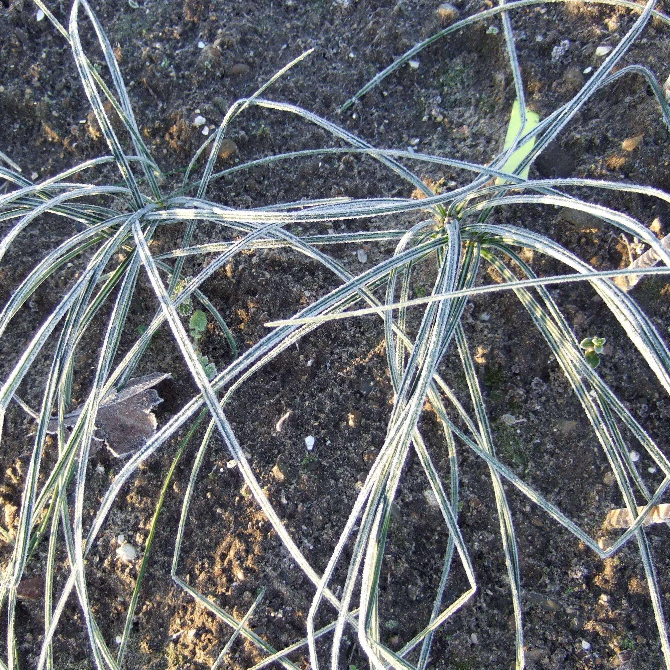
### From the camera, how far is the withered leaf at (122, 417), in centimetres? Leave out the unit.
37.1

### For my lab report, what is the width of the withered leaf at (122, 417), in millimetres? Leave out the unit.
31

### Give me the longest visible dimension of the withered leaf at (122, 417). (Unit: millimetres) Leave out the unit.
69

